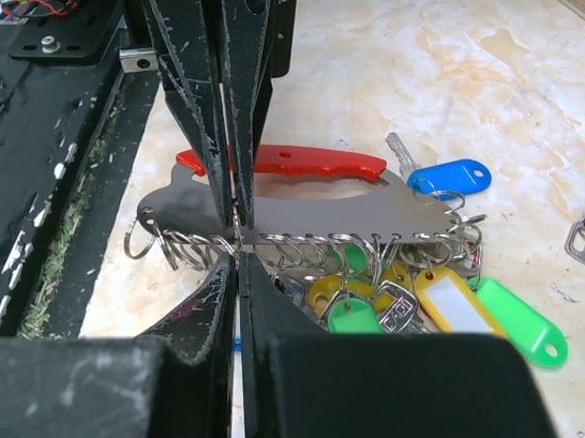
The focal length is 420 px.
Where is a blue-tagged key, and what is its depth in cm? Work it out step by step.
Pixel: (465, 176)
Edge pixels: (398, 159), (484, 189)
Apparent span = √((484 - 398)² + (189 - 159)²) = 91 px
Real span ≈ 4.9 cm
Distance from the camera = focal length · real span / apparent span = 420 · 4.9 / 91 = 22.6 cm
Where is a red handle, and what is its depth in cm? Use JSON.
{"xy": [280, 160], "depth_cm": 23.7}
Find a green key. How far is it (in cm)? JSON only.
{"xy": [535, 336], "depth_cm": 18.2}
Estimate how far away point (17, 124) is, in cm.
28.0
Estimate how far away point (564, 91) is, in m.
0.269
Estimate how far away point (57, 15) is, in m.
0.333
